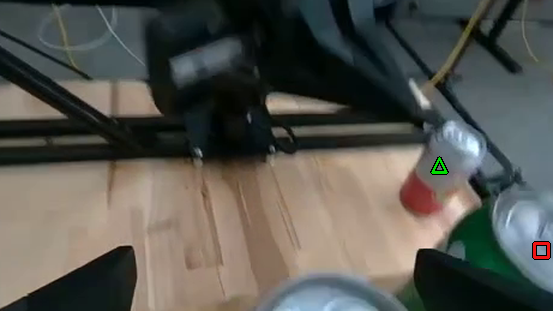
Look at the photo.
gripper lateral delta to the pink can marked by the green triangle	right: 0.228 metres
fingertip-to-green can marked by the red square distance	0.109 metres
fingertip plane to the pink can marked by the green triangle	0.371 metres
